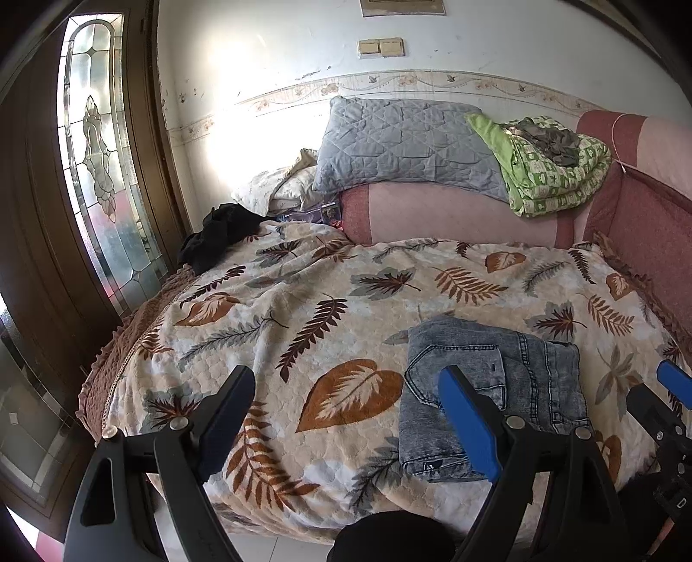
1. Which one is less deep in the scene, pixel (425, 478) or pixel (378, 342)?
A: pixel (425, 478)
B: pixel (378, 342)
A: pixel (425, 478)
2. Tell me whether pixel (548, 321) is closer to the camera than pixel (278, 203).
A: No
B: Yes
B: Yes
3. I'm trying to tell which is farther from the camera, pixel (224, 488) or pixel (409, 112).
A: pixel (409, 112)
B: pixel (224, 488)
A: pixel (409, 112)
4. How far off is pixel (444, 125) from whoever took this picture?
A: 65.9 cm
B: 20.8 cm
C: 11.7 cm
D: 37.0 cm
A: 65.9 cm
